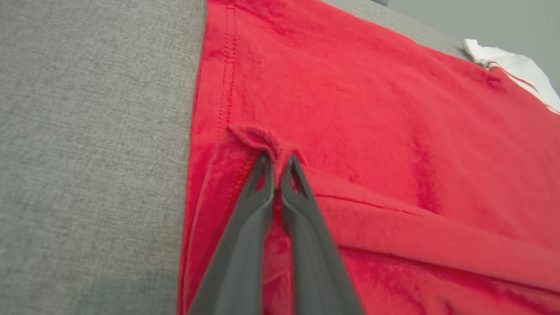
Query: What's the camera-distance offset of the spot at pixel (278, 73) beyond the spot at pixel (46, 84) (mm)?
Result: ~44 mm
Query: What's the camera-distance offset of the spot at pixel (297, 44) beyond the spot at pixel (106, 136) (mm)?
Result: ~59 mm
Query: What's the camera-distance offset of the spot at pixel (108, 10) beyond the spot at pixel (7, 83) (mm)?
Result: ~33 mm
